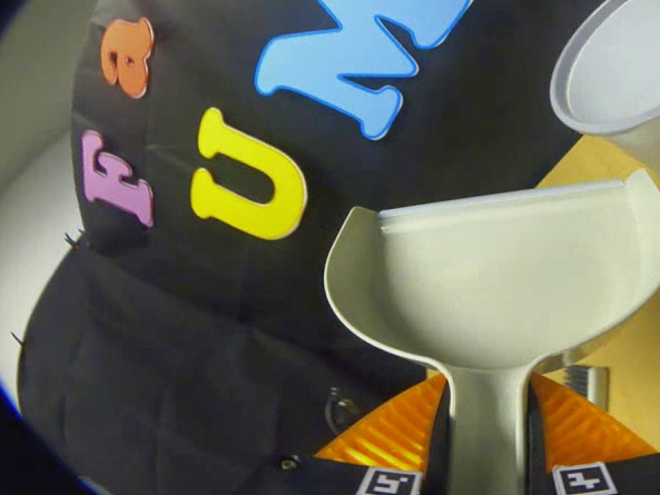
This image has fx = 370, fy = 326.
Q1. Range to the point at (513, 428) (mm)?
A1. 91 millimetres

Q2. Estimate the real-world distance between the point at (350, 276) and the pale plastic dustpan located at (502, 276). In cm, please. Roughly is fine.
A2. 9 centimetres

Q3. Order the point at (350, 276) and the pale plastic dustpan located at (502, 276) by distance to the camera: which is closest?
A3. the pale plastic dustpan located at (502, 276)

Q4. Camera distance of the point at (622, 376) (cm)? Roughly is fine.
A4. 28 centimetres

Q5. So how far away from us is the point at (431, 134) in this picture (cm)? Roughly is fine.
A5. 55 centimetres

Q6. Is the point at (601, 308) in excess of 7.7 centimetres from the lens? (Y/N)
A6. Y

